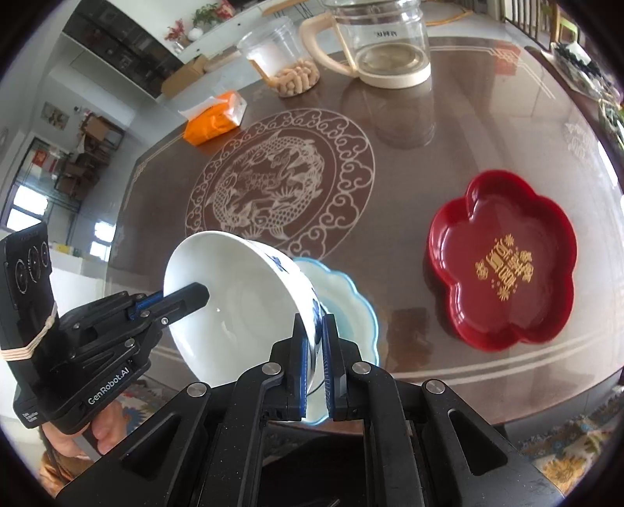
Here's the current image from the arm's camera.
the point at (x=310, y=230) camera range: 31.5 centimetres.
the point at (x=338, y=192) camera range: 31.3 centimetres.
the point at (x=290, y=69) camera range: 34.9 centimetres.
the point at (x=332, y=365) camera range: 8.3 centimetres.
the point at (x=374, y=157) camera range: 30.4 centimetres.
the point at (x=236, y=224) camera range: 37.2 centimetres.
